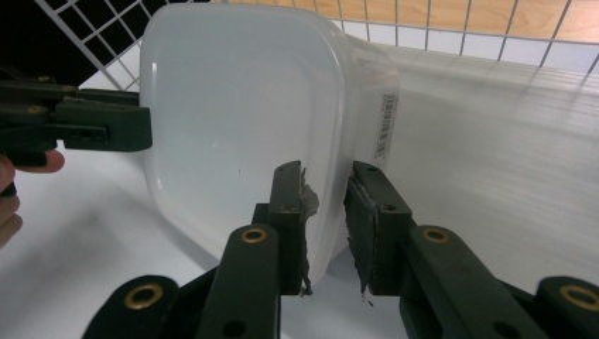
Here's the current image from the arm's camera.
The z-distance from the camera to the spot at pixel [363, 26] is 30.8 centimeters.
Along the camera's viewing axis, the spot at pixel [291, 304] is 17.1 centimeters out.
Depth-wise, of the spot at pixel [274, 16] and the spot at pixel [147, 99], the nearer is the spot at pixel [274, 16].
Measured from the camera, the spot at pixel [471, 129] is 19.2 centimeters away.
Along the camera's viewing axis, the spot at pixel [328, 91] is 9.4 centimeters out.
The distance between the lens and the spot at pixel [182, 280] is 19.9 centimeters.
